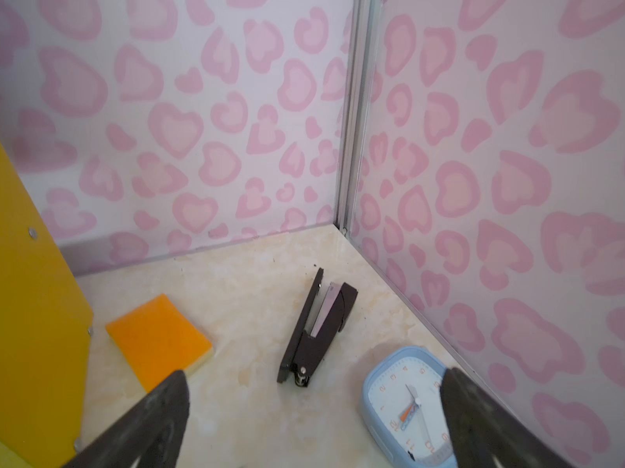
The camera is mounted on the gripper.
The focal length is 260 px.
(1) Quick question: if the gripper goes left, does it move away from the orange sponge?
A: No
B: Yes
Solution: A
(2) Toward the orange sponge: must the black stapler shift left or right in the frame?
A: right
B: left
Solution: B
